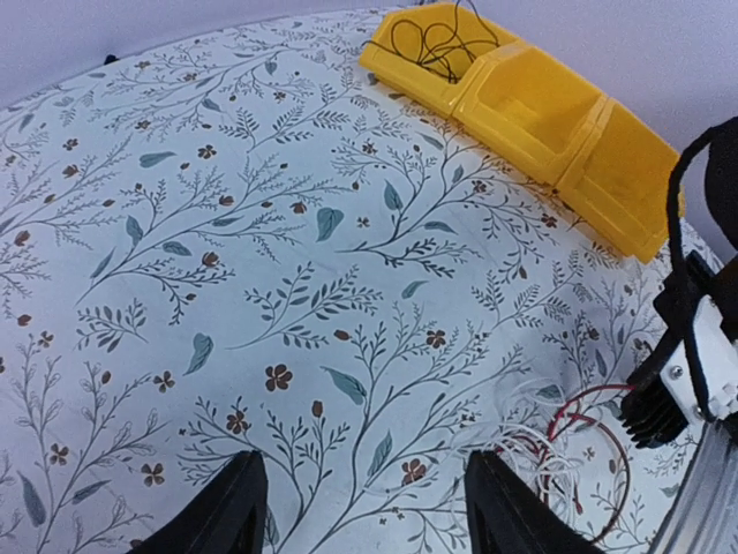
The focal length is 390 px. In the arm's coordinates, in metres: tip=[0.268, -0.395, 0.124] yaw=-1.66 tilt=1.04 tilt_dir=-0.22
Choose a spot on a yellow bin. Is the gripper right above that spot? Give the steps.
Yellow bin: pixel (400, 28)
Where the gripper would land: (319, 486)
Offset right in the image ≈ 0.051 m
Offset up in the image ≈ 0.423 m
Image right, in the arm's axes = (cos(yaw), sin(yaw)) = (cos(-1.66), sin(-1.66)) = (-0.089, -0.996)
Image up, in the arm's axes = (-sin(yaw), cos(yaw)) = (0.996, -0.089)
Move = offset right · image right + offset up · image up = 0.051 · (-0.089, -0.996) + 0.423 · (0.996, -0.089) = (0.417, -0.088) m
Target = tip + move = (0.268, -0.395) + (0.417, -0.088) = (0.685, -0.483) m
Distance to move = √(0.417² + (-0.088)²) = 0.426 m
Lined up (within 0.02 m)? 0.426 ≥ 0.02, so no
